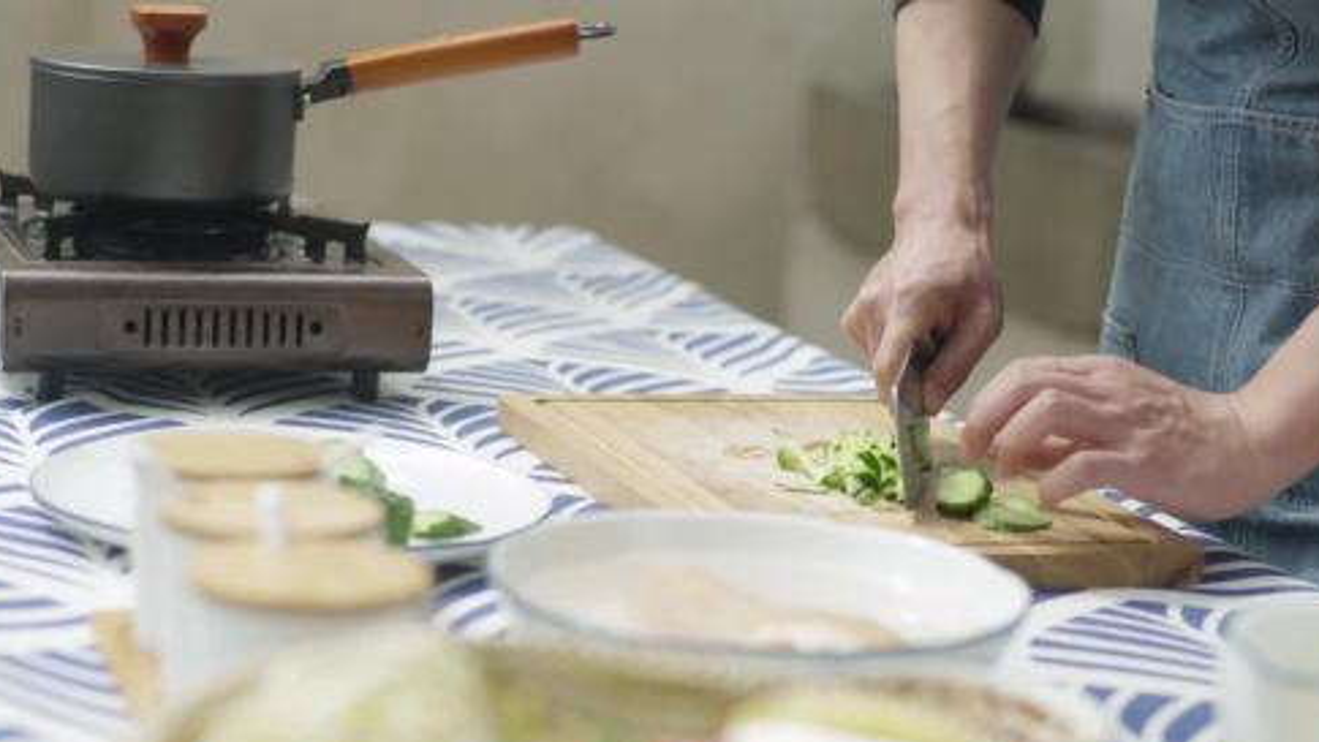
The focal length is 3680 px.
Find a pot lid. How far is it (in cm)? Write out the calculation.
Position in the image: (167, 72)
Opposite edges: (33, 66), (300, 74)
Apparent span = sqrt((300 - 33)^2 + (74 - 66)^2) = 267 px
Physical span: about 16.2 cm
Distance = focal length * physical span / apparent span = 3680 * 16.2 / 267 = 223.3 cm
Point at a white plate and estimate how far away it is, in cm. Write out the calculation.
Position in the image: (762, 566)
Opposite edges: (490, 566), (1029, 599)
Apparent span = sqrt((1029 - 490)^2 + (599 - 566)^2) = 540 px
Physical span: about 25.1 cm
Distance = focal length * physical span / apparent span = 3680 * 25.1 / 540 = 171.1 cm
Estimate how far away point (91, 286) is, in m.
2.23
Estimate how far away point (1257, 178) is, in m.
2.32
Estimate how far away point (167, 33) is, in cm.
226.1
